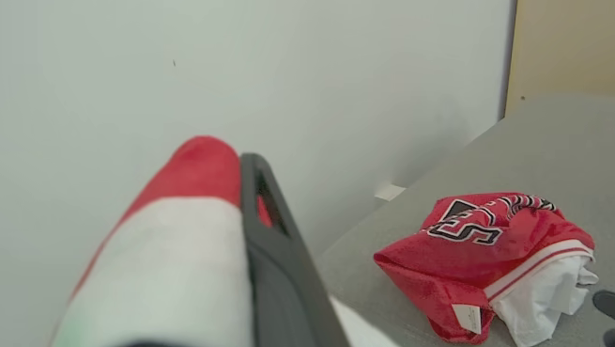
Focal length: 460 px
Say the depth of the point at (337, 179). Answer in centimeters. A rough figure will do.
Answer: The camera is 96 cm from the point at (337, 179).
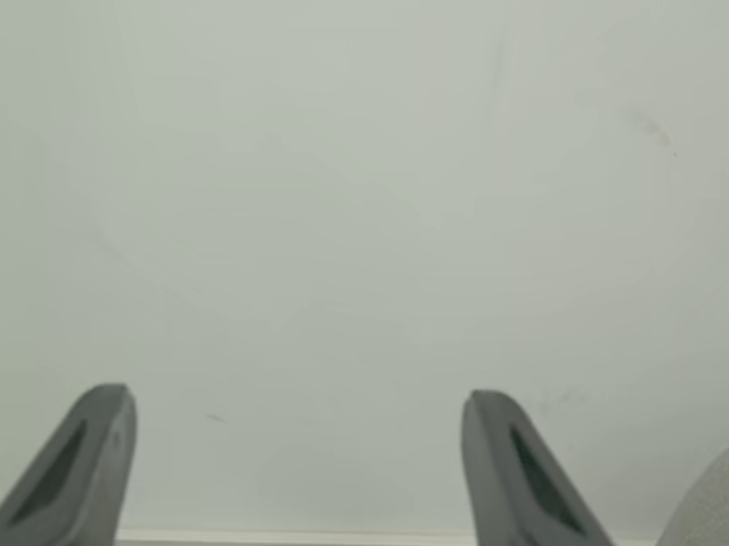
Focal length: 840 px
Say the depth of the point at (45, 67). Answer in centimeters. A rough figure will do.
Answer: The camera is 62 cm from the point at (45, 67).
